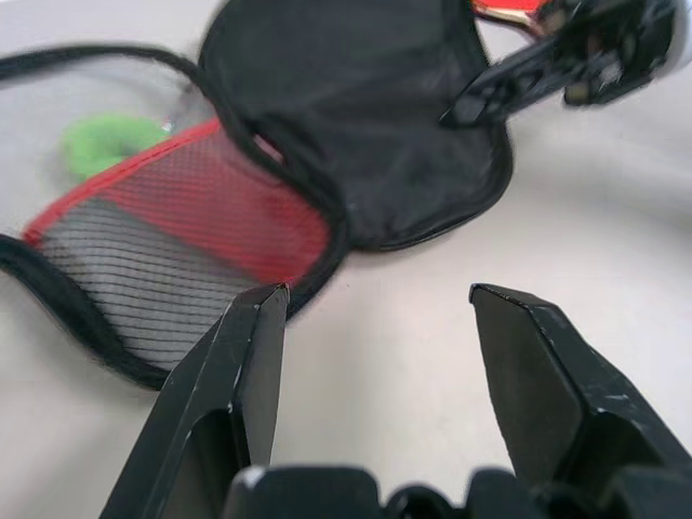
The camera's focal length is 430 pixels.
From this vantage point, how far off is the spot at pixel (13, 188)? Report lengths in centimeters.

19

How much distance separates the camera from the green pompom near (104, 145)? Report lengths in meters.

0.22

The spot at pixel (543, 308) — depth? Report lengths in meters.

0.08

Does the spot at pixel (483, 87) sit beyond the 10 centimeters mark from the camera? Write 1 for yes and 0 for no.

1

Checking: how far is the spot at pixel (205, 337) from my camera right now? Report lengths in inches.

3

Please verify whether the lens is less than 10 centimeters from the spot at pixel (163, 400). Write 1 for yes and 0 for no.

1

